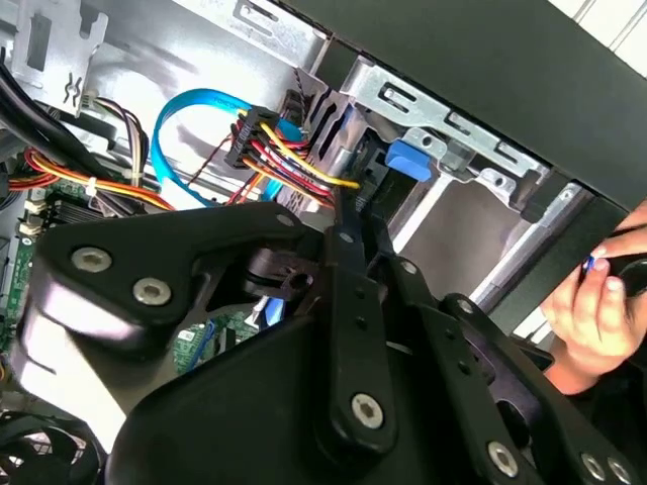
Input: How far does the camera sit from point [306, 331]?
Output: 8.6 cm
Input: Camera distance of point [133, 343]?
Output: 6.7 cm
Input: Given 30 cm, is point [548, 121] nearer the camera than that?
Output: yes
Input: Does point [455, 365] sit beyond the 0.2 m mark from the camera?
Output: no
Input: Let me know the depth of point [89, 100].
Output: 23.3 cm
